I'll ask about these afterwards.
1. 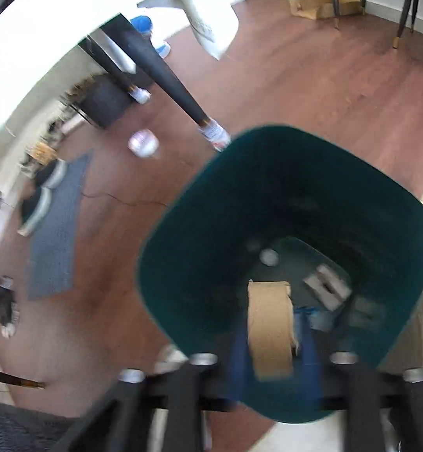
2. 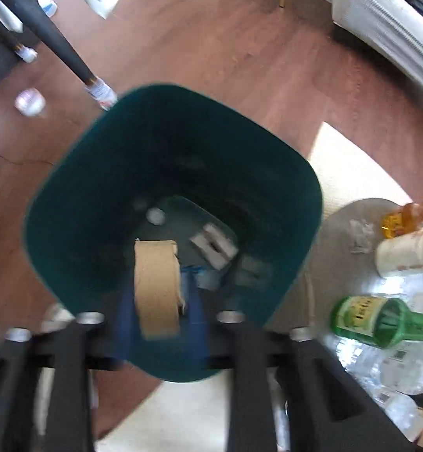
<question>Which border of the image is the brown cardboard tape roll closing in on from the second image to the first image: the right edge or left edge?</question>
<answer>Right edge.</answer>
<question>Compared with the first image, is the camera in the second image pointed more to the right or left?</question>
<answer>Right.</answer>
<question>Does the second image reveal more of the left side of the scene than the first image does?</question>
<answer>No.</answer>
